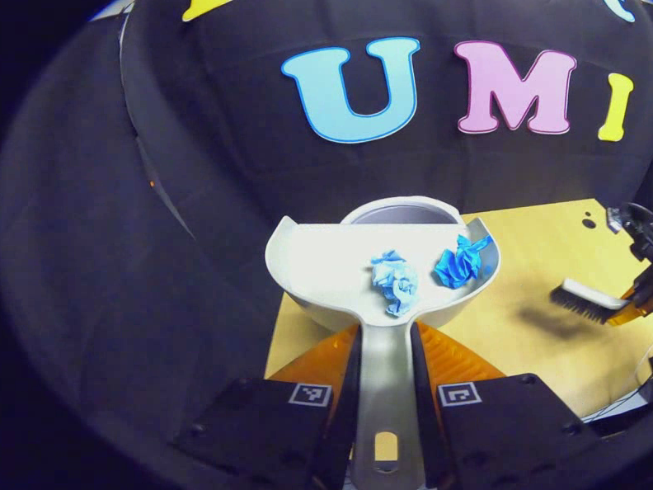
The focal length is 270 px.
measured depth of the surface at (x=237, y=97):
56.4cm
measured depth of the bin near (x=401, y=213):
50.4cm
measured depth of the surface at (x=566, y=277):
45.4cm
